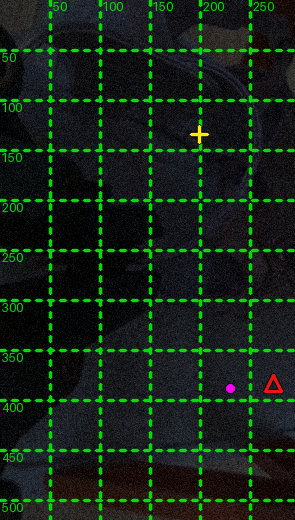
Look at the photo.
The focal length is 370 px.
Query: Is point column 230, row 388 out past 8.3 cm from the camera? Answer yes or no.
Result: Yes.
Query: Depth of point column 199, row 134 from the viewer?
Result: It's about 19.9 cm away.
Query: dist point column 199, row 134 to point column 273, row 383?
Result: Straight line: 14.7 cm.
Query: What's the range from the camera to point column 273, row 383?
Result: I'd say 21.9 cm.
